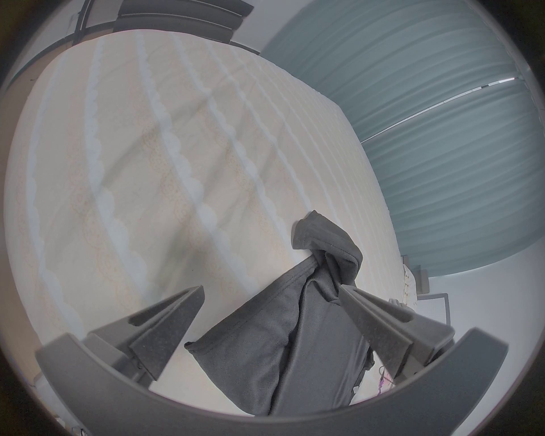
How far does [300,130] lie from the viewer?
295 millimetres

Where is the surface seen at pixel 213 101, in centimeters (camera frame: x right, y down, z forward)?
(-8.1, -16.4, 16.4)

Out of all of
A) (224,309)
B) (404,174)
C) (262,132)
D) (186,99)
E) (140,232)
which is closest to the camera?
(140,232)

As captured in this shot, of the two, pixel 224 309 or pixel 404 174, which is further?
pixel 404 174

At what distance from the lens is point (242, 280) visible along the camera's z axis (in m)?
0.136

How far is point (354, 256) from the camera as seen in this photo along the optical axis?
0.542ft

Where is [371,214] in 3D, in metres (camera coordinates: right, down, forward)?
(0.395, -0.016, 0.514)

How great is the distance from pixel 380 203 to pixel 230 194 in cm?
92.6

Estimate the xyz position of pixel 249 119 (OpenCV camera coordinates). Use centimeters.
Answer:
(-3.4, -15.3, 20.0)

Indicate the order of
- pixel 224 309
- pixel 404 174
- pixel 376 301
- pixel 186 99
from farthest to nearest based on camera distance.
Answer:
pixel 404 174 → pixel 186 99 → pixel 224 309 → pixel 376 301

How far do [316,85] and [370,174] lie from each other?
115.6 cm

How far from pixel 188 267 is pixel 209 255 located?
0.067 ft

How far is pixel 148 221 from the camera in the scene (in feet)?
0.317

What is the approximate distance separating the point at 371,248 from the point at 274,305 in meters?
0.423

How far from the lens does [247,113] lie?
202 mm

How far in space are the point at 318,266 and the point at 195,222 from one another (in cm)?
17.6

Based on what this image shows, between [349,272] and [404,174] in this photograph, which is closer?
[349,272]

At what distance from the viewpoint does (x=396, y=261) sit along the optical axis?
795mm

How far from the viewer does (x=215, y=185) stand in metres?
0.142

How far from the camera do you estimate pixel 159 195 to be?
4.17 inches

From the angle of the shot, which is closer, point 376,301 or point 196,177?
point 376,301

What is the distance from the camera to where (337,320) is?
0.208 metres

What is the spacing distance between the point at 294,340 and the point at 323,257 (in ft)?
0.389
